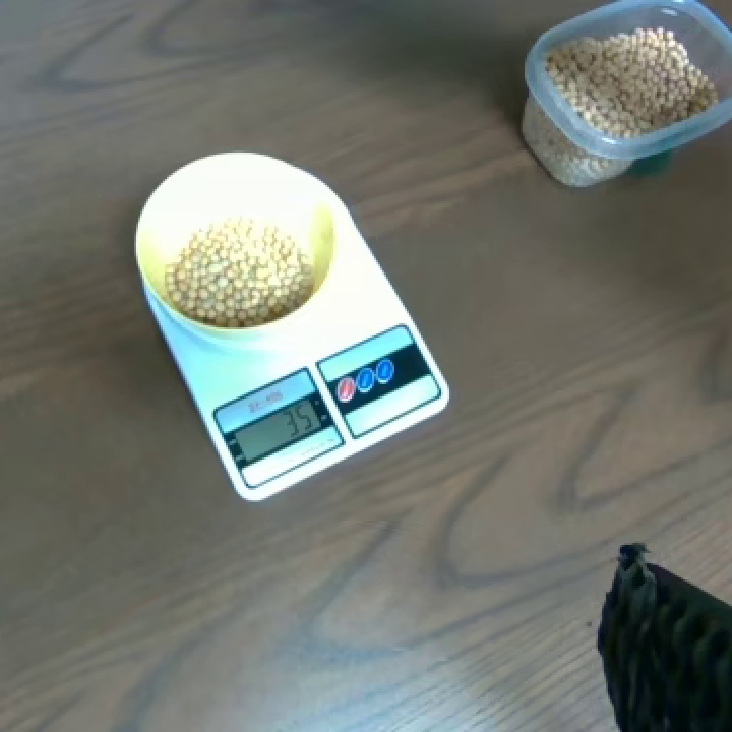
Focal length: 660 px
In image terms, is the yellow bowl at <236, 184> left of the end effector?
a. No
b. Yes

b. Yes

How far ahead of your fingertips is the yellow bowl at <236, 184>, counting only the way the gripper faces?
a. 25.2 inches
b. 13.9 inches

b. 13.9 inches

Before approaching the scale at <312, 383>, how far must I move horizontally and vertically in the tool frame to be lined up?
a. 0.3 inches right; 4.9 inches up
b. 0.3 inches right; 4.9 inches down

b. 0.3 inches right; 4.9 inches down

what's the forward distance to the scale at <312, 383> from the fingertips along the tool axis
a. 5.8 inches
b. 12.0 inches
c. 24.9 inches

b. 12.0 inches

